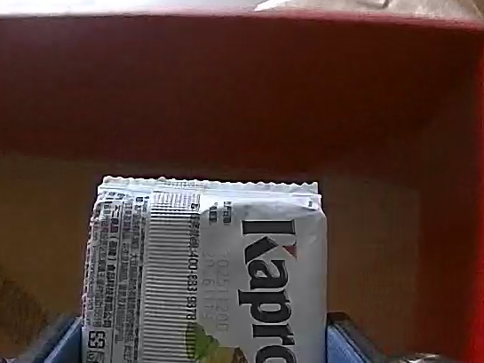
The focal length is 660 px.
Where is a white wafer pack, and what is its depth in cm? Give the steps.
Pixel: (205, 281)
Opposite edges: (83, 319), (324, 326)
Size in the image = sqrt((324 - 83)**2 + (326 - 319)**2) = 241 px
Real size ~ 4.7 cm
Distance = focal length * real size / size in the image = 660 * 4.7 / 241 = 12.9 cm
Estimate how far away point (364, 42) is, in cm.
19.0
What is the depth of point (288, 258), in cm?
13.1
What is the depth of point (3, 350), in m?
0.212
